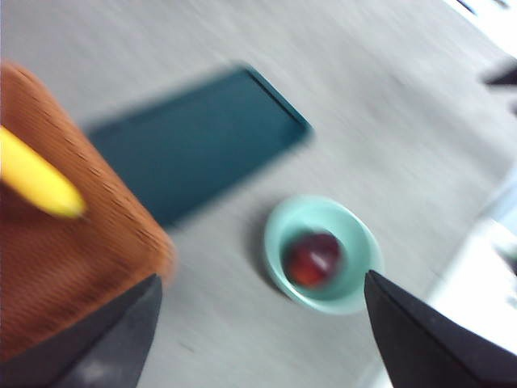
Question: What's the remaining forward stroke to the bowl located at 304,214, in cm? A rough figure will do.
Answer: About 28 centimeters

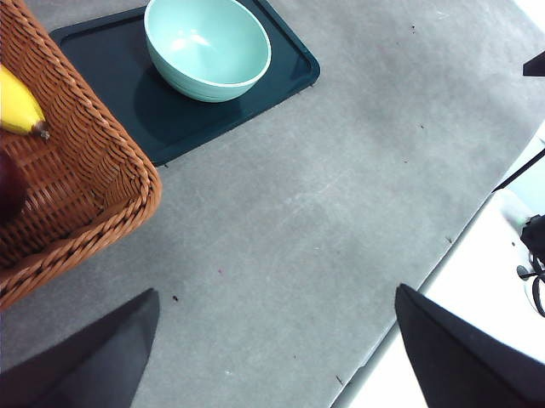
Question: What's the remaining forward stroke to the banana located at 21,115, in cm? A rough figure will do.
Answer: About 18 centimeters

